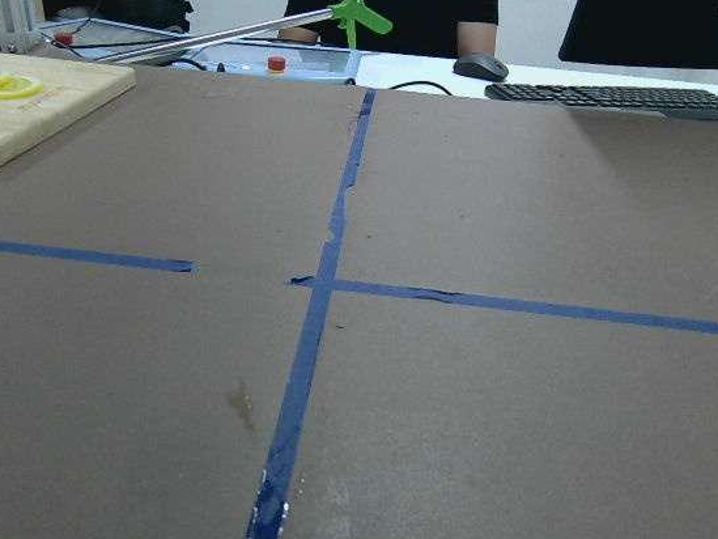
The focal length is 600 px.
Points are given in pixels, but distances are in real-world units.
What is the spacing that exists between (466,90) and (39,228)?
0.892 metres

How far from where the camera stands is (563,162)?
51.6 centimetres

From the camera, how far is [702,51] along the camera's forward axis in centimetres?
72.6

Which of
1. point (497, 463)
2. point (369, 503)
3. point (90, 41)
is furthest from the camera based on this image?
point (90, 41)

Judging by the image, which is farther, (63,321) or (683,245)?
(683,245)

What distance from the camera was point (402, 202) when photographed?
0.421m

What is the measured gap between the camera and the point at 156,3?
1414 millimetres

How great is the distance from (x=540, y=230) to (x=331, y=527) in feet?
0.872

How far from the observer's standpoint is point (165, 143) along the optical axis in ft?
1.562

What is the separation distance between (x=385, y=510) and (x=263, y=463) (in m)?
0.047

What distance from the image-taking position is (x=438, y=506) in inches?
8.23

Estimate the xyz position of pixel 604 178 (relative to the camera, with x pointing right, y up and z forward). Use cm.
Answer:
(19.7, 7.3, 49.5)

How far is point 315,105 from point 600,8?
33.4 centimetres

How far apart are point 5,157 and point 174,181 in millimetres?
117

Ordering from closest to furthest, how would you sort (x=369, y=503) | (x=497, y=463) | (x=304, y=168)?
(x=369, y=503), (x=497, y=463), (x=304, y=168)

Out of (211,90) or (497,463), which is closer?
(497,463)

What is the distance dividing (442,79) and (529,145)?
66.0cm

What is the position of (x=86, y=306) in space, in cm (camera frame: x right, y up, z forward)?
(-13.1, -1.8, 28.6)

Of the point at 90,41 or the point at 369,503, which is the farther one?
the point at 90,41

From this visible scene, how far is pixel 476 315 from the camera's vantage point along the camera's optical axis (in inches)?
12.23

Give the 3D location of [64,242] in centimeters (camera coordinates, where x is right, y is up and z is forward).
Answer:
(-16.5, 1.5, 33.5)

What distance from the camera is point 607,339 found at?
0.999ft

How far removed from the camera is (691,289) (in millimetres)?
354
